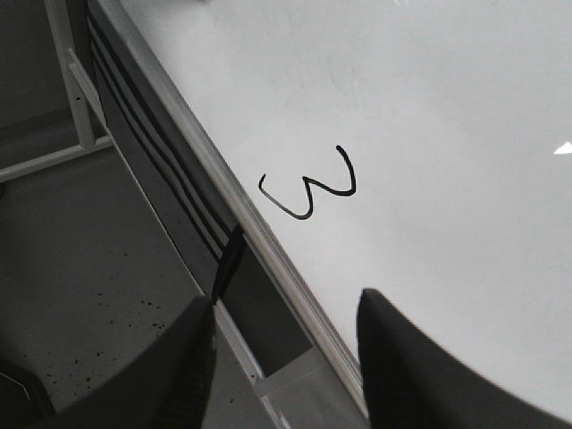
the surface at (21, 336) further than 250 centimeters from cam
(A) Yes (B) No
B
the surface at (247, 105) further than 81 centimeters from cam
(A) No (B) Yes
A
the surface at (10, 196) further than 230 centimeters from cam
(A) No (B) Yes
A
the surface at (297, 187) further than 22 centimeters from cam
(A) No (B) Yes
B
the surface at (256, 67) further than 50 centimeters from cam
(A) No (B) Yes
A
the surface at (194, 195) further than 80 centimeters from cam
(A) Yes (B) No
B
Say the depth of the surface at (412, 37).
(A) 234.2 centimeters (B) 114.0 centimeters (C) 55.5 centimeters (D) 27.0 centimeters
D
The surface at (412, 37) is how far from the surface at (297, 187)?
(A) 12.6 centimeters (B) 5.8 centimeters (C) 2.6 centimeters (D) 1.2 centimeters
A
